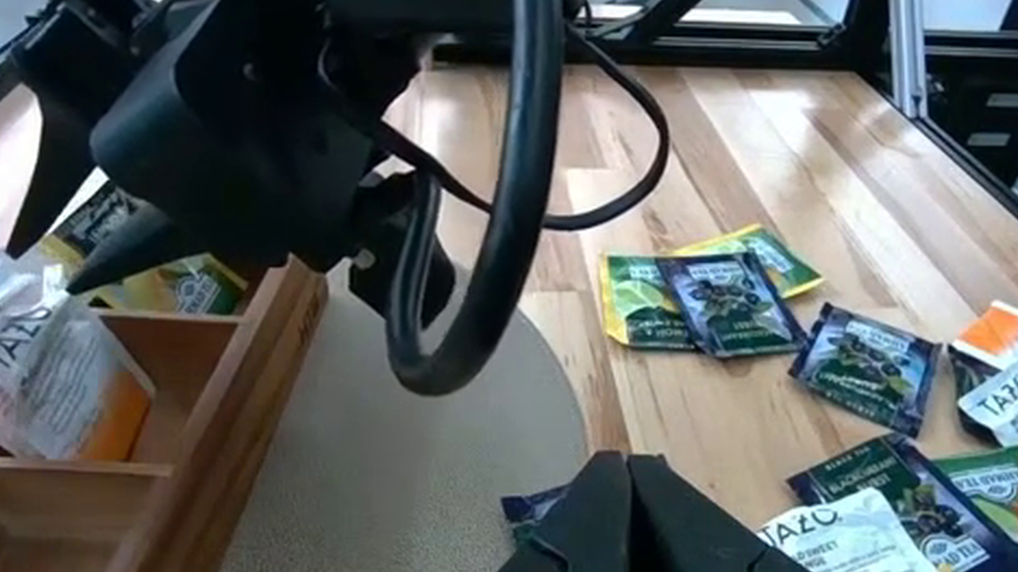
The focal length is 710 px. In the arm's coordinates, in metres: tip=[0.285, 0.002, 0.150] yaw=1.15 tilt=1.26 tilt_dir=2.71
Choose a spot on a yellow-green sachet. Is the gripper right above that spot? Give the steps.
Yellow-green sachet: at (199, 288)
Where the gripper would land: below the picture
Gap right in the picture ≈ -0.185 m
Gap up in the picture ≈ 0.207 m
Picture right, in the arm's axes = (cos(yaw), sin(yaw)) = (cos(1.15), sin(1.15)) = (0.408, 0.913)
Picture up, in the arm's axes = (-sin(yaw), cos(yaw)) = (-0.913, 0.408)
Move = gap right × picture right + gap up × picture up = -0.185 × (0.408, 0.913) + 0.207 × (-0.913, 0.408) = (-0.264, -0.084) m
Goal = tip + move = (0.285, 0.002) + (-0.264, -0.084) = (0.021, -0.082) m
Length of the move = √((-0.264)² + (-0.084)²) = 0.277 m
Lined up (within 0.02 m)? 0.277 ≥ 0.02, so no
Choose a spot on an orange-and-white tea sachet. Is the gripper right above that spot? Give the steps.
Orange-and-white tea sachet: at (22, 364)
Where the gripper would land: below the picture
Gap right in the picture ≈ -0.191 m
Gap up in the picture ≈ 0.106 m
Picture right, in the arm's axes = (cos(yaw), sin(yaw)) = (cos(1.15), sin(1.15)) = (0.408, 0.913)
Picture up, in the arm's axes = (-sin(yaw), cos(yaw)) = (-0.913, 0.408)
Move = gap right × picture right + gap up × picture up = -0.191 × (0.408, 0.913) + 0.106 × (-0.913, 0.408) = (-0.175, -0.131) m
Goal = tip + move = (0.285, 0.002) + (-0.175, -0.131) = (0.110, -0.129) m
Length of the move = √((-0.175)² + (-0.131)²) = 0.219 m
Lined up (within 0.02 m)? 0.219 ≥ 0.02, so no
